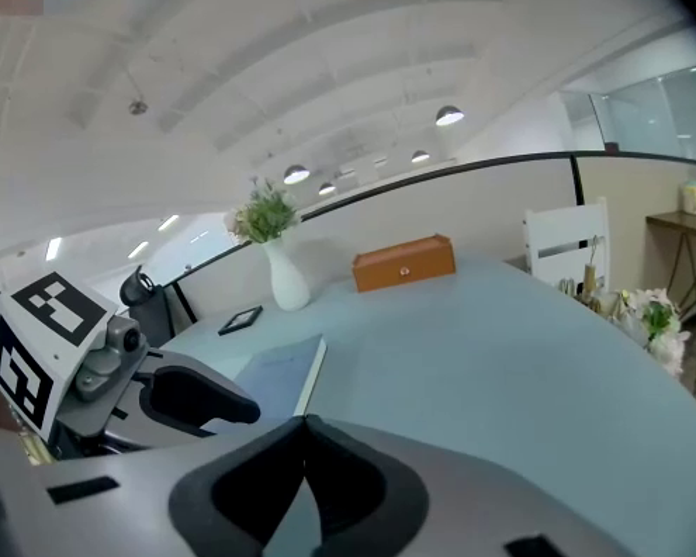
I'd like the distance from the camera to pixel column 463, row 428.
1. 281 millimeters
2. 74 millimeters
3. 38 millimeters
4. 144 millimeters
4. 144 millimeters
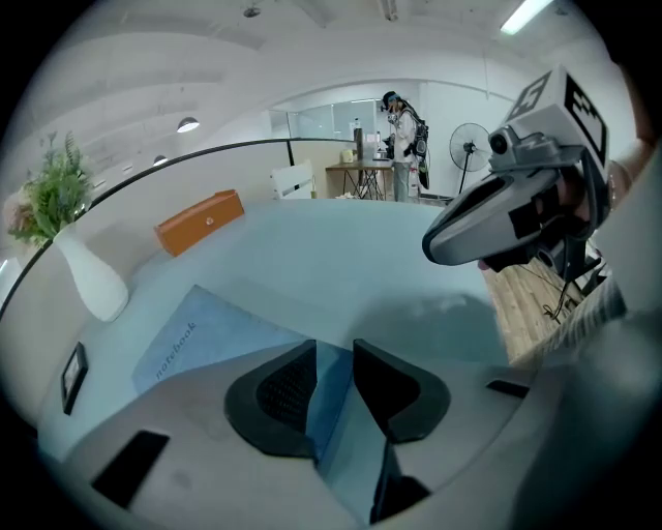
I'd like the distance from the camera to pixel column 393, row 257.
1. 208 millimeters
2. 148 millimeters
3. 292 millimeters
1. 208 millimeters
